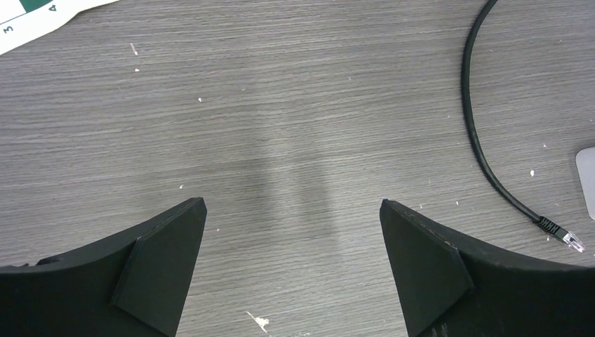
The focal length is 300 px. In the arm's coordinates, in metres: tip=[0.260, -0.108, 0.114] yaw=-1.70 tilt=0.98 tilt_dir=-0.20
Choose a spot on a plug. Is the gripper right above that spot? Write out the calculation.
Plug: pixel (565, 238)
Going straight down, the gripper lands at: (279, 203)
Offset right in the image ≈ 0.263 m
Offset up in the image ≈ -0.032 m
Image right, in the arm's axes = (cos(yaw), sin(yaw)) = (cos(-1.70), sin(-1.70)) = (-0.129, -0.992)
Image up, in the arm's axes = (-sin(yaw), cos(yaw)) = (0.992, -0.129)
Move = offset right × image right + offset up × image up = 0.263 × (-0.129, -0.992) + (-0.032) × (0.992, -0.129) = (-0.066, -0.257) m
Goal = tip + move = (0.260, -0.108) + (-0.066, -0.257) = (0.194, -0.365) m
Distance to move = √((-0.066)² + (-0.257)²) = 0.265 m
Lined up (within 0.02 m)? 0.265 ≥ 0.02, so no
